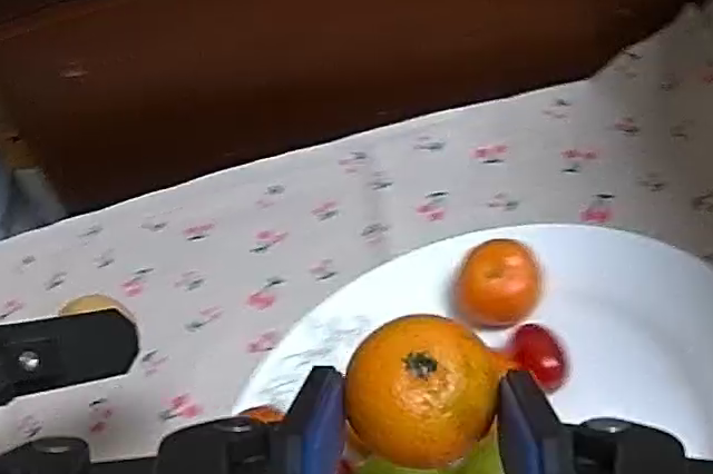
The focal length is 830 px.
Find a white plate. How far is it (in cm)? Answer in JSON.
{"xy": [665, 346], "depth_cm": 28.9}
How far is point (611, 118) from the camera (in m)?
0.40
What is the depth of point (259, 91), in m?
0.47
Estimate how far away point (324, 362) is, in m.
0.32
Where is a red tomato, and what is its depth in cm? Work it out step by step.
Pixel: (529, 346)
Opposite edges: (515, 331), (566, 379)
Apparent size = √((566 - 515)² + (379 - 331)²) = 70 px
Physical size ≈ 2.5 cm
Depth = focal length · physical size / apparent size = 830 · 2.5 / 70 = 29.6 cm
